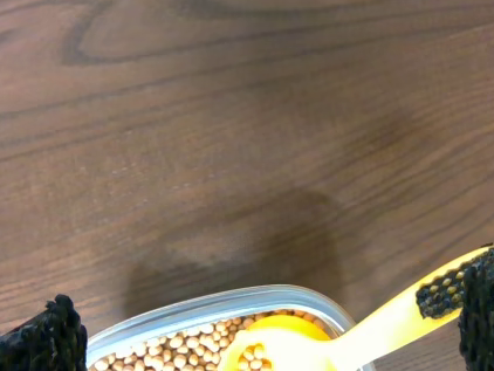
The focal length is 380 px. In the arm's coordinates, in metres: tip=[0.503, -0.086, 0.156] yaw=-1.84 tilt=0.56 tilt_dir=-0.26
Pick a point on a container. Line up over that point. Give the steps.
Container: pixel (240, 302)
Where the gripper would land: (260, 285)
Error right in the image ~ -0.009 m
Error up in the image ~ -0.008 m
Image right, in the arm's axes = (cos(yaw), sin(yaw)) = (cos(-1.84), sin(-1.84)) = (-0.266, -0.964)
Image up, in the arm's axes = (-sin(yaw), cos(yaw)) = (0.964, -0.266)
Move = error right * image right + error up * image up = -0.009 * (-0.266, -0.964) + (-0.008) * (0.964, -0.266) = (-0.005, 0.011) m
New position = tip + move = (0.503, -0.086) + (-0.005, 0.011) = (0.498, -0.075) m
Length of the move = sqrt((-0.005)**2 + 0.011**2) = 0.012 m
Lined up before moving (within 0.02 m)? 0.012 < 0.02, so yes
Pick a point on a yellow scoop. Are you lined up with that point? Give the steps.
Yellow scoop: pixel (315, 361)
Where the gripper would land: (260, 285)
Error right in the image ~ 0.026 m
Error up in the image ~ -0.034 m
Image right, in the arm's axes = (cos(yaw), sin(yaw)) = (cos(-1.84), sin(-1.84)) = (-0.266, -0.964)
Image up, in the arm's axes = (-sin(yaw), cos(yaw)) = (0.964, -0.266)
Move = error right * image right + error up * image up = 0.026 * (-0.266, -0.964) + (-0.034) * (0.964, -0.266) = (-0.040, -0.016) m
New position = tip + move = (0.503, -0.086) + (-0.040, -0.016) = (0.463, -0.102) m
Length of the move = sqrt((-0.040)**2 + (-0.016)**2) = 0.043 m
Lined up (within 0.02 m)? 0.043 >= 0.02, so no
